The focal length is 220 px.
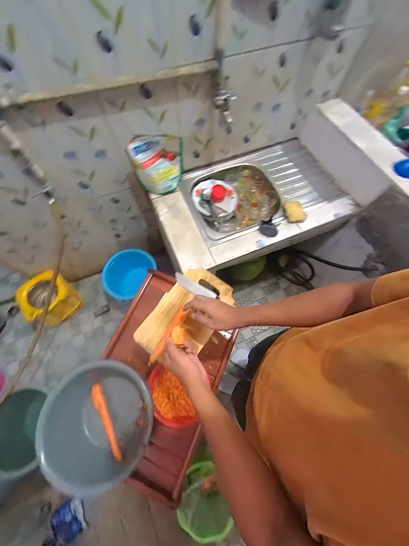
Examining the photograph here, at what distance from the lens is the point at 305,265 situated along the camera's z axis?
1400mm

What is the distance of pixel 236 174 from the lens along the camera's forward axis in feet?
3.48

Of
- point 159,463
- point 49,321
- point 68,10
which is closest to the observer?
point 68,10

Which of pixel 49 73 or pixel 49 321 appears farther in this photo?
pixel 49 321

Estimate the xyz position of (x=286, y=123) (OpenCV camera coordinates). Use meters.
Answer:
(0.389, -0.708, 1.027)

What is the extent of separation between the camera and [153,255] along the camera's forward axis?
4.635 ft

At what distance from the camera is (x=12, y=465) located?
0.91 m

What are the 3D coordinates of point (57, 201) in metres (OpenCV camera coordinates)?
(-0.603, -0.292, 0.892)

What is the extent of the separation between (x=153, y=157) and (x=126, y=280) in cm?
67.7

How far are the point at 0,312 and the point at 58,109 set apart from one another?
1346 mm

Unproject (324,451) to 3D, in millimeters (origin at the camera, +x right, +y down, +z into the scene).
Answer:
(125, 186, 226)

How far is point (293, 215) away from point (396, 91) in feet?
3.83

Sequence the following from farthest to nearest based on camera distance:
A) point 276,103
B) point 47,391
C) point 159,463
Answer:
point 47,391, point 276,103, point 159,463

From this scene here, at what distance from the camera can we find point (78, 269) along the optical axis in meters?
1.42

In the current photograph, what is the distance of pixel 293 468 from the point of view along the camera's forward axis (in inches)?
10.71

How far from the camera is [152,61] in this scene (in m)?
0.60

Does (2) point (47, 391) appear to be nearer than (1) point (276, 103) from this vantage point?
No

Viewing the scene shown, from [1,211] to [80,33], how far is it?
673 mm

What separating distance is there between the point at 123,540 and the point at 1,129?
1.70 meters

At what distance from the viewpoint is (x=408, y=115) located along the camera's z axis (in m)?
1.46

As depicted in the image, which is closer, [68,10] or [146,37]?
[68,10]

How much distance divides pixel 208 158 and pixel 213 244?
0.43 meters

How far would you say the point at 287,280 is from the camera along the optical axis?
1.52m
